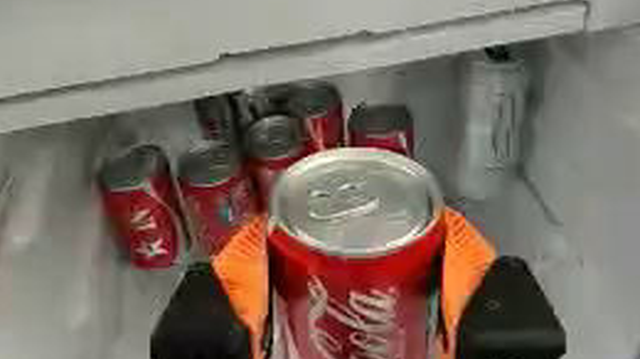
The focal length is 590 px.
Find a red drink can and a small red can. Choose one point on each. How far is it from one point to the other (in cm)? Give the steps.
Red drink can: pixel (220, 202), depth ~ 46.9 cm
Small red can: pixel (380, 124), depth ~ 50.3 cm
Offset in the image plane ~ 14.4 cm
Depth offset = 50.3 - 46.9 = 3.4 cm
Total distance = sqrt(offset in the image plane**2 + depth offset**2) = sqrt(14.4**2 + 3.4**2) = 14.8 cm
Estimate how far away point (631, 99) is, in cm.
39.4
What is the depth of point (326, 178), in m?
0.183
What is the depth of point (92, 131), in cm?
50.1
